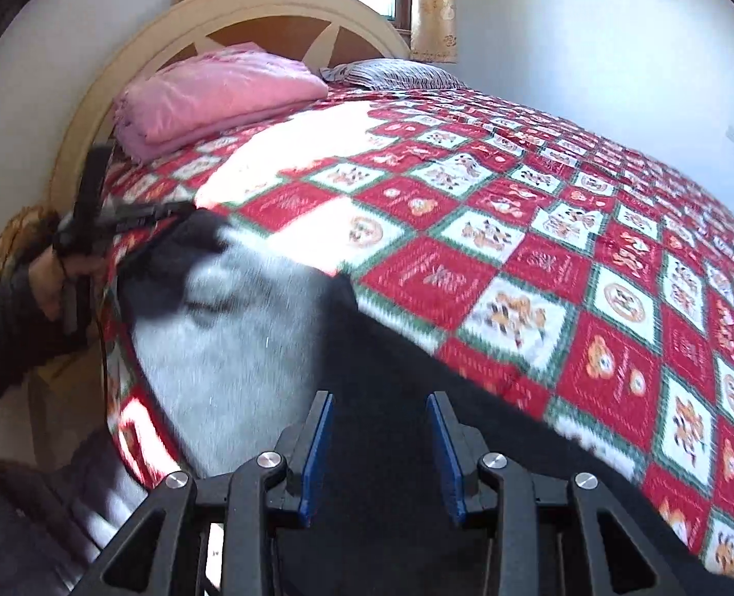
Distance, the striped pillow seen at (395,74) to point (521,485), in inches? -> Approximately 53.6 inches.
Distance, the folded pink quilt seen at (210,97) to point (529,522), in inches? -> Approximately 32.7 inches.
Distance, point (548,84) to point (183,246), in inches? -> Approximately 90.1 inches.
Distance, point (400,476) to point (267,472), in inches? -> Approximately 4.0 inches.
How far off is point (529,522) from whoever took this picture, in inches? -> Approximately 1.9 inches.
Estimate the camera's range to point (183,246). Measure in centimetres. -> Approximately 28.2 centimetres.
